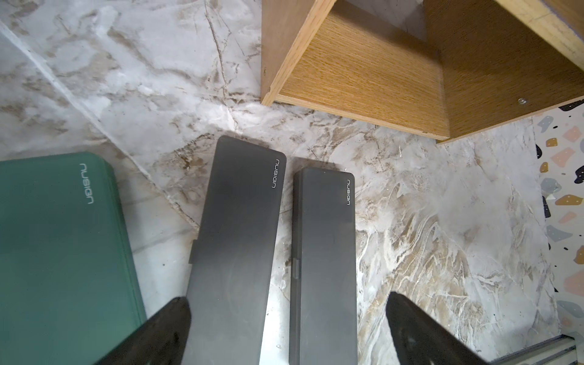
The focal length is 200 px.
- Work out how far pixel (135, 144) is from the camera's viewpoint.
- 179mm
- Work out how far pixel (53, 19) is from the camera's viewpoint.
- 167mm
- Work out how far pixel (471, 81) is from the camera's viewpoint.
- 307mm
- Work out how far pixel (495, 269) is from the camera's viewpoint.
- 380mm
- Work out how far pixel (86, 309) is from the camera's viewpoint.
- 136mm
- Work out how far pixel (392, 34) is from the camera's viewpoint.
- 302mm
